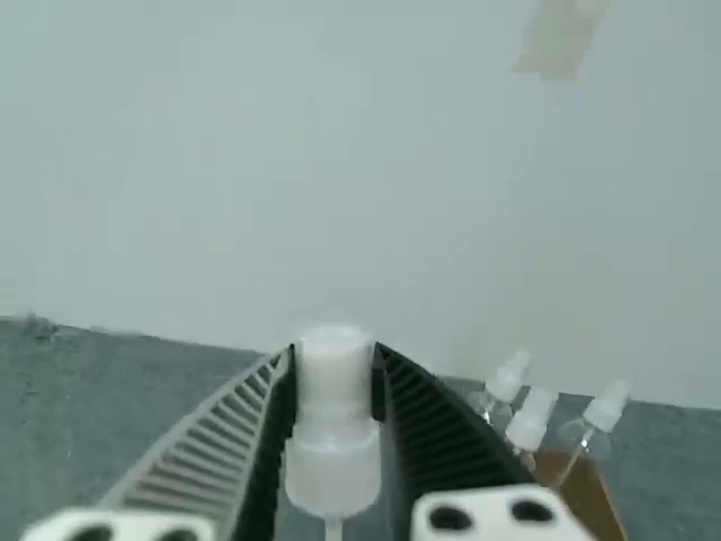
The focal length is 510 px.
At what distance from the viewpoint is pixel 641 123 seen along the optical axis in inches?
20.62

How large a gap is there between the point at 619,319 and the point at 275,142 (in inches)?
18.60

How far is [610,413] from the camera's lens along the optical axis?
42.9cm

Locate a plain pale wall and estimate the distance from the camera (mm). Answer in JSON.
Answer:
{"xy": [338, 147], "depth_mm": 529}

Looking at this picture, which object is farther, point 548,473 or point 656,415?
point 656,415

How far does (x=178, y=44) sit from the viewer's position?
482 mm

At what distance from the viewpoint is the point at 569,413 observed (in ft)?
2.158

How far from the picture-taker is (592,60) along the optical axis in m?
0.495

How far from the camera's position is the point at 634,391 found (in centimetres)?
69.6

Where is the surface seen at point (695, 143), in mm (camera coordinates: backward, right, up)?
(-531, 351, 134)

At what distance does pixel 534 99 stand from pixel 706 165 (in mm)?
205

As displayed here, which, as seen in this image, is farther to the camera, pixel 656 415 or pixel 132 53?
pixel 656 415

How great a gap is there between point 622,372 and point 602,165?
29.7 centimetres

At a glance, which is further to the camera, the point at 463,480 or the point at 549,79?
the point at 549,79

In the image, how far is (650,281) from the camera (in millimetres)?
620

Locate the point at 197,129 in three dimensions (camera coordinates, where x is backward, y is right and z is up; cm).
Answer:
(-51.4, -16.2, 14.5)

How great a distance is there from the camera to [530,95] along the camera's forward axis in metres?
0.510

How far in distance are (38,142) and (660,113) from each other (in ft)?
2.055
